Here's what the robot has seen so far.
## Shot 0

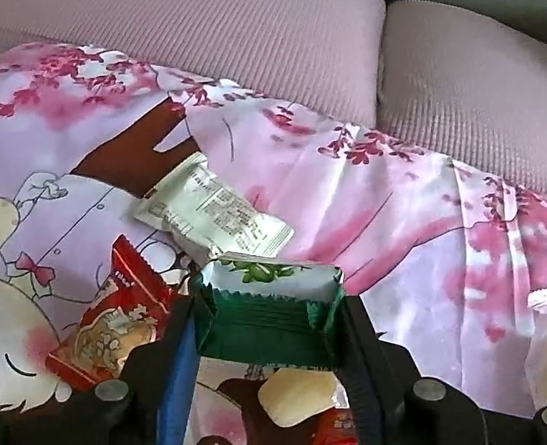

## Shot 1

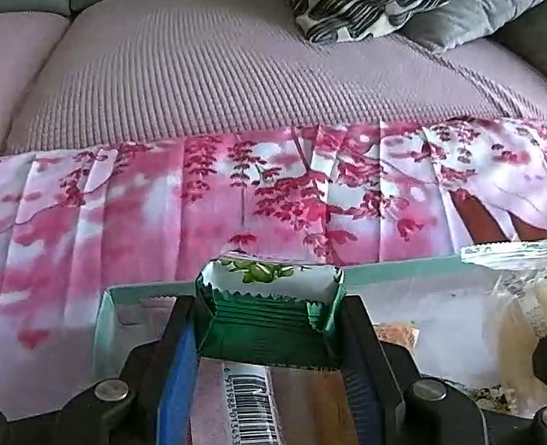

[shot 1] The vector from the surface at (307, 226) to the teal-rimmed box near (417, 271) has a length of 8cm.
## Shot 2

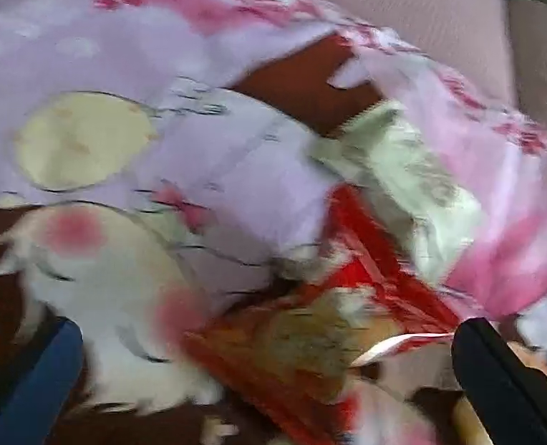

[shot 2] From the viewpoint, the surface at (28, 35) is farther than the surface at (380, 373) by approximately 4cm.
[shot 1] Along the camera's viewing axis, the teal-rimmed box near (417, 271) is 24cm out.
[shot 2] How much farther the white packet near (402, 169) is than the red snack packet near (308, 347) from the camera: 7cm.
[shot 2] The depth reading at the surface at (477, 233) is 23cm.
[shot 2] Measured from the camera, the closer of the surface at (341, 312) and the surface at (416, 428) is the surface at (341, 312).
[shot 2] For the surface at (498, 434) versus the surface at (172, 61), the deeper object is the surface at (172, 61).
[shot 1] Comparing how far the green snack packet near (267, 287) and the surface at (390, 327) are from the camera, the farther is the surface at (390, 327).
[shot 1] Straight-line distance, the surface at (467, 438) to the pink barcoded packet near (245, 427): 10cm.
